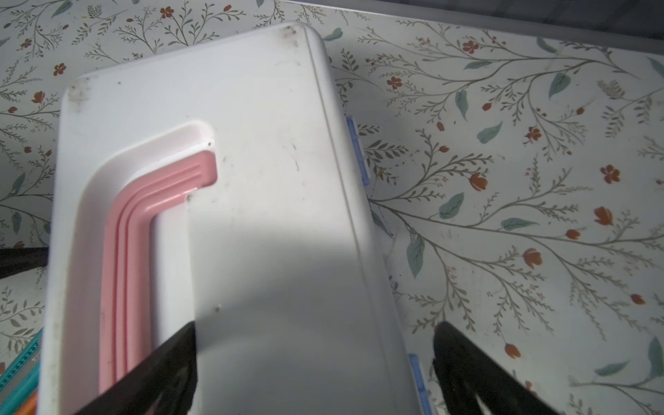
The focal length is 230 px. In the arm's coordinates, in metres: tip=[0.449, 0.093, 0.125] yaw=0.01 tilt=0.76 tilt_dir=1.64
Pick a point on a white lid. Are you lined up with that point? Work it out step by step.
White lid: pixel (274, 144)
Spot straight below the gripper: (317, 335)
Gap right in the picture ≈ -0.018 m
Gap up in the picture ≈ 0.073 m
Picture right, in the arm's axes = (cos(yaw), sin(yaw)) = (cos(0.01), sin(0.01)) = (1.000, 0.010)
Picture up, in the arm's axes = (-sin(yaw), cos(yaw)) = (-0.010, 1.000)
Move = gap right × picture right + gap up × picture up = -0.018 × (1.000, 0.010) + 0.073 × (-0.010, 1.000) = (-0.019, 0.073) m
New position = tip + move = (0.449, 0.093) + (-0.019, 0.073) = (0.430, 0.166) m
Distance to move = √((-0.019)² + 0.073²) = 0.075 m
Lined up (within 0.02 m)? 0.075 ≥ 0.02, so no
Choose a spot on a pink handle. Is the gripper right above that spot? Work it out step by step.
Pink handle: pixel (121, 251)
Spot straight below the gripper: (317, 335)
Gap right in the picture ≈ -0.085 m
Gap up in the picture ≈ 0.032 m
Picture right, in the arm's axes = (cos(yaw), sin(yaw)) = (cos(0.01), sin(0.01)) = (1.000, 0.010)
Picture up, in the arm's axes = (-sin(yaw), cos(yaw)) = (-0.010, 1.000)
Move = gap right × picture right + gap up × picture up = -0.085 × (1.000, 0.010) + 0.032 × (-0.010, 1.000) = (-0.085, 0.031) m
New position = tip + move = (0.449, 0.093) + (-0.085, 0.031) = (0.364, 0.124) m
Distance to move = √((-0.085)² + 0.031²) = 0.090 m
Lined up (within 0.02 m)? 0.090 ≥ 0.02, so no
